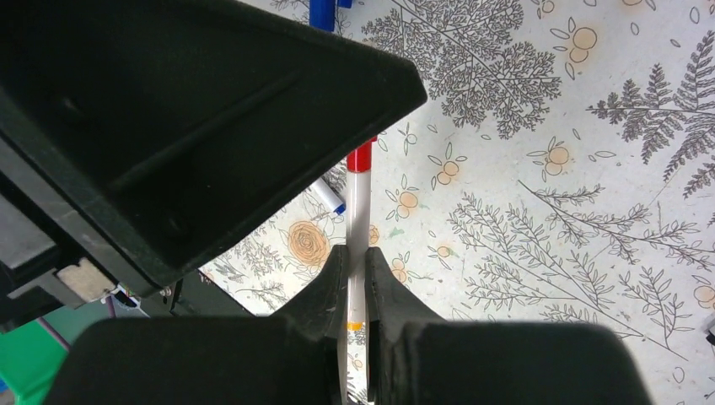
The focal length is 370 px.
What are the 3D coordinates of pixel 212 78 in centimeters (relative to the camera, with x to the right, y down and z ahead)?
(-3.4, -3.0, 8.4)

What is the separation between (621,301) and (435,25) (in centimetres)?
19.5

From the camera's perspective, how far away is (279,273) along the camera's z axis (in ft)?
1.079

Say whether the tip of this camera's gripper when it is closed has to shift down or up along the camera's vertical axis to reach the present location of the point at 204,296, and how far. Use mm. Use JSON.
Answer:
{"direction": "down", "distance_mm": 78}

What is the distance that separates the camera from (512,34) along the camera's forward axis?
195mm

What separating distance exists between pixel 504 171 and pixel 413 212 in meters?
0.065

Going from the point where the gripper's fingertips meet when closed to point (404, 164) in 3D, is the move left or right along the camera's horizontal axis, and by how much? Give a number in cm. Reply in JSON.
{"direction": "right", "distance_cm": 3.0}

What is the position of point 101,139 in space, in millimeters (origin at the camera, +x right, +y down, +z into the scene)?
(-55, -14, 76)

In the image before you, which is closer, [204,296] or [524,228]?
[524,228]

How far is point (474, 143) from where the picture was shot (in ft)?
0.726

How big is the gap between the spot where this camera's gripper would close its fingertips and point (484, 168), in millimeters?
114

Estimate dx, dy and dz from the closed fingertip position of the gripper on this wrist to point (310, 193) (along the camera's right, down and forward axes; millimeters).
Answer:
(-39, -29, 137)

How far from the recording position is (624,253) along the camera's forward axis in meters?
0.204

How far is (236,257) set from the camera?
34.7cm

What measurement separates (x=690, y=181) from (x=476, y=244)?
113 millimetres

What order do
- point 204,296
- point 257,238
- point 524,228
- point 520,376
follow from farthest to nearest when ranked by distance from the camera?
point 204,296, point 257,238, point 524,228, point 520,376

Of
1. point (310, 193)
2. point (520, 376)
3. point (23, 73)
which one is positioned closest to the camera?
point (520, 376)

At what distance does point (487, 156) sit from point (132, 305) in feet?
1.526

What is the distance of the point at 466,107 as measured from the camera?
0.711 feet

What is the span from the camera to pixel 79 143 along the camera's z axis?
7.1cm

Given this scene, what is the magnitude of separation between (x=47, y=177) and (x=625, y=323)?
0.273 m

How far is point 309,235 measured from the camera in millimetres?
300

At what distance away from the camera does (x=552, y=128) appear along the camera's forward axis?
0.658ft

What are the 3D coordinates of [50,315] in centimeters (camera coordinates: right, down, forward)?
(-50.0, 17.6, 58.1)

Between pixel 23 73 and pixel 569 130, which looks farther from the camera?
pixel 569 130

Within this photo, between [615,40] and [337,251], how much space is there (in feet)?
0.562

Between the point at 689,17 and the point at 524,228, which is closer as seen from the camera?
the point at 689,17
